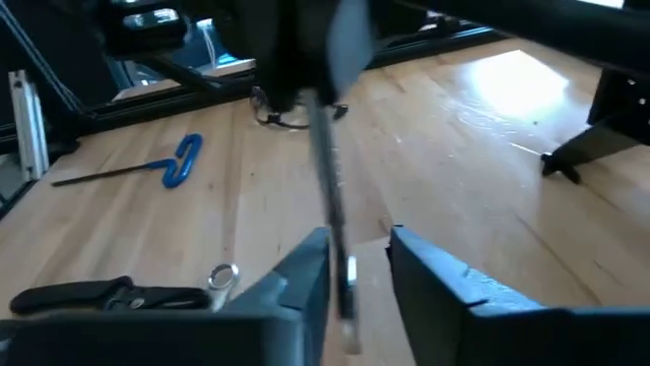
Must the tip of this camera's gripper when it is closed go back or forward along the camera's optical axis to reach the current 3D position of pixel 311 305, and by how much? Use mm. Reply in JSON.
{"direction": "back", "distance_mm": 45}

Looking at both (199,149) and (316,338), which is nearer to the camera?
(316,338)

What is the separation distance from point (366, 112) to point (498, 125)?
0.151 m

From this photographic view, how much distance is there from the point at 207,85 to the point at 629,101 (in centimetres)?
49.4

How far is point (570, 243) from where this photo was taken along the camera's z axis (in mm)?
222

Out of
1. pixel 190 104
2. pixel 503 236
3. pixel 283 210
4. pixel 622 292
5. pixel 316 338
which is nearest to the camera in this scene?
pixel 316 338

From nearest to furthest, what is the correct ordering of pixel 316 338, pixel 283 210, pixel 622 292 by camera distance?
pixel 316 338 → pixel 622 292 → pixel 283 210

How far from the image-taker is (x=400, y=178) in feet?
0.994

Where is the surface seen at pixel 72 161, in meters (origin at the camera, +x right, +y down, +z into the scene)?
(-0.353, -0.031, 0.444)

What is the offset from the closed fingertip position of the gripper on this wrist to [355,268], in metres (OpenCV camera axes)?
(0.007, 0.042, 0.126)

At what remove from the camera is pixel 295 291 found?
2.53 inches

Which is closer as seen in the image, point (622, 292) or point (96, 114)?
point (622, 292)

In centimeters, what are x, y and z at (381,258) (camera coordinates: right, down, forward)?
(3.6, 5.4, 23.8)

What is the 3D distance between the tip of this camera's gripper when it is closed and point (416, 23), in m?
0.075

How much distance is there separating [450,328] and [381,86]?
0.433 meters

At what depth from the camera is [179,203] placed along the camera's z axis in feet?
1.084

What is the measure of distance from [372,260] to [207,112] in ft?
1.234

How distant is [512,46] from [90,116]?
655 millimetres

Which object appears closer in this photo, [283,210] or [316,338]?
[316,338]

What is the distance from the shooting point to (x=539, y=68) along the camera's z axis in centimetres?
42.8

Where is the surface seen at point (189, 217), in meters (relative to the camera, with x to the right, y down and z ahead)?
(-0.135, 0.031, 0.311)

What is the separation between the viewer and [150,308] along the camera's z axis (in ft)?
0.744

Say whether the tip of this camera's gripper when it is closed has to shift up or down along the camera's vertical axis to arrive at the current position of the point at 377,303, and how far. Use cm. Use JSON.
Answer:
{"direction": "down", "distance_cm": 5.8}

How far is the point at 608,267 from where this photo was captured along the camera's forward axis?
0.204 metres

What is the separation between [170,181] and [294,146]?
140mm

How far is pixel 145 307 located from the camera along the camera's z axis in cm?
22.7

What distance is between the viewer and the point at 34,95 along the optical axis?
1.459ft
